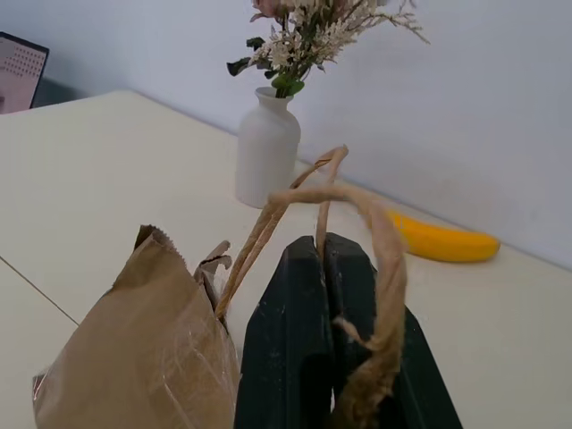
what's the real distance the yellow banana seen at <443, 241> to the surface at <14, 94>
Roughly 96.5cm
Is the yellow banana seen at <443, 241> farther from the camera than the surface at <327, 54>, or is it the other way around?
The yellow banana seen at <443, 241>
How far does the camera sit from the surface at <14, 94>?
Roughly 82.2cm
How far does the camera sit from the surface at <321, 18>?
Roughly 31.4cm
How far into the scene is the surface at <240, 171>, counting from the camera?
Roughly 45.7cm
